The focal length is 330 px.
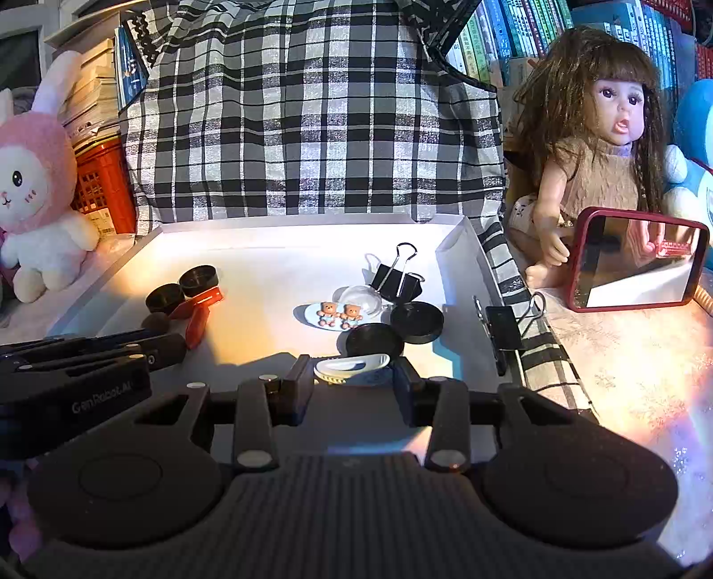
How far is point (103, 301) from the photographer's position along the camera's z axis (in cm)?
22.5

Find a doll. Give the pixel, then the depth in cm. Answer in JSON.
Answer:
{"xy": [592, 147], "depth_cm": 21.7}

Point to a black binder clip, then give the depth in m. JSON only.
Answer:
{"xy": [396, 276], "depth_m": 0.231}

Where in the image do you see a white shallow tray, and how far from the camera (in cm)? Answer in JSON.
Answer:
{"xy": [276, 250], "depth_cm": 29.2}

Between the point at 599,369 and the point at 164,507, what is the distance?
22.5 centimetres

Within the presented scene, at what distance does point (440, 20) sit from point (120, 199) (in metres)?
0.429

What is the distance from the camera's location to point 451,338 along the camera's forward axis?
0.196 meters

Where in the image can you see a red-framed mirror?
(637,263)

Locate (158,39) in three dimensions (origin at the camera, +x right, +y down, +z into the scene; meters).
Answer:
(-0.227, -0.284, 0.257)

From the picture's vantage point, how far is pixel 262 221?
29.0cm

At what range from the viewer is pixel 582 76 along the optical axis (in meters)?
0.179

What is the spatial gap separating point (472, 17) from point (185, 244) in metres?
0.416

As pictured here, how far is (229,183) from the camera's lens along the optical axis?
0.291 meters

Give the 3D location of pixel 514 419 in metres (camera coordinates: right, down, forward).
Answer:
(0.038, 0.032, 0.066)

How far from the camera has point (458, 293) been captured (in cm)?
22.3

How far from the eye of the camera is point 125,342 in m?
0.149

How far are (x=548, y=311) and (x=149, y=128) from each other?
1.371ft

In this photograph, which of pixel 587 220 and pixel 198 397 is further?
pixel 587 220

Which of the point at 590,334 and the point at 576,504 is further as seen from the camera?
the point at 590,334

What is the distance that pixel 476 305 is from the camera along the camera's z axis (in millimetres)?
195

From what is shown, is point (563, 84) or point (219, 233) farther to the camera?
point (219, 233)
